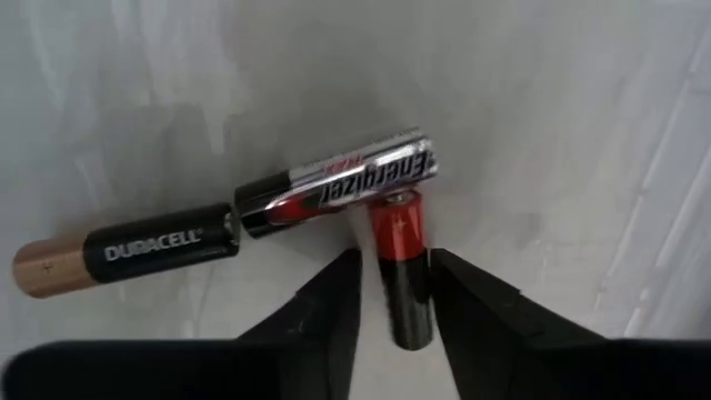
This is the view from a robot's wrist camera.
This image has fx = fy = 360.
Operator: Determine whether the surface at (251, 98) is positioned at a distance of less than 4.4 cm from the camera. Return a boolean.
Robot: False
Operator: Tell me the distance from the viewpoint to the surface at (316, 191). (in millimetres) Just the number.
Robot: 86
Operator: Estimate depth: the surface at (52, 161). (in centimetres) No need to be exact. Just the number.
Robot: 8
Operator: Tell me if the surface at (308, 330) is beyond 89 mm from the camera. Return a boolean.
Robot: False
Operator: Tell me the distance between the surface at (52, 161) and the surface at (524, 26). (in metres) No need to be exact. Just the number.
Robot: 0.12
